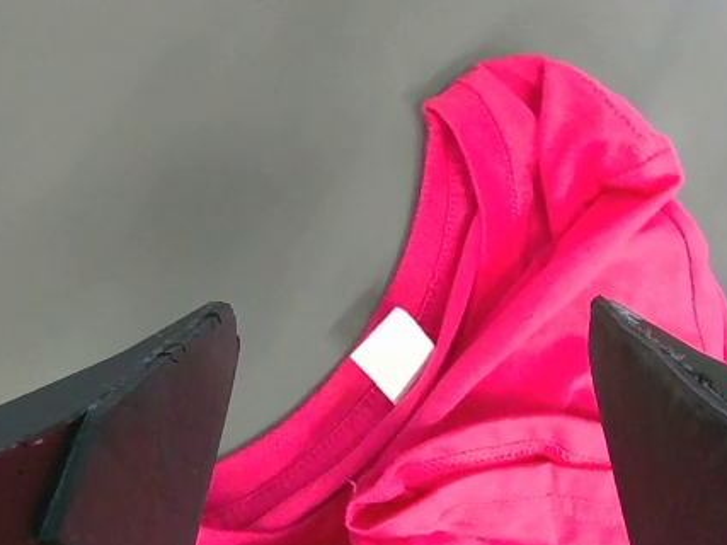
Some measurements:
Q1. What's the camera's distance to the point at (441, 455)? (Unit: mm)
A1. Somewhere near 238 millimeters.

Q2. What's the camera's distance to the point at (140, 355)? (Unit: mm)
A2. Somewhere near 112 millimeters.

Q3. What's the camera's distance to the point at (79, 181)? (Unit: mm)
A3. Somewhere near 232 millimeters.

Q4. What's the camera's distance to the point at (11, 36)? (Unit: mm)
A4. Somewhere near 227 millimeters.

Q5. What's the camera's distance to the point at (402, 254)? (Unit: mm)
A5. Somewhere near 260 millimeters.

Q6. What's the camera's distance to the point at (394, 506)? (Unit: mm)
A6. Somewhere near 228 millimeters.

